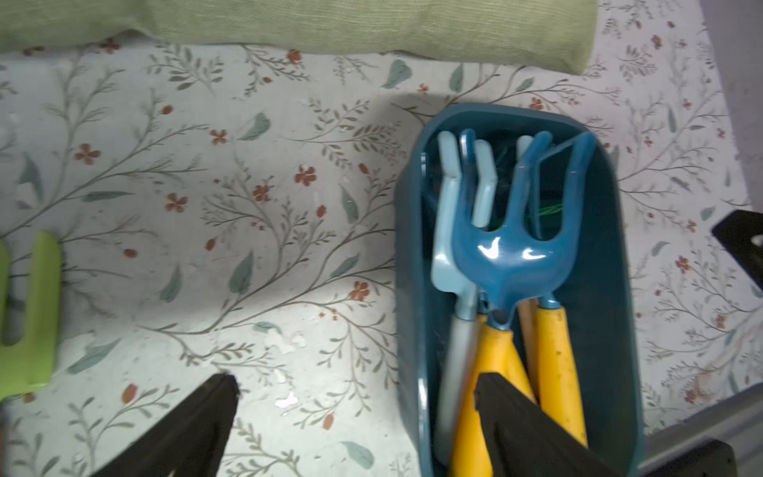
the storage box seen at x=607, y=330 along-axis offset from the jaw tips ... 87 mm
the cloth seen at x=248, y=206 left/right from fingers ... left 83 mm
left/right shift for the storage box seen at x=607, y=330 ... right 185 mm
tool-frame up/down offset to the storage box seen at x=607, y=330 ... down 62 mm
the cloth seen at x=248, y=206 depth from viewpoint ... 195 mm
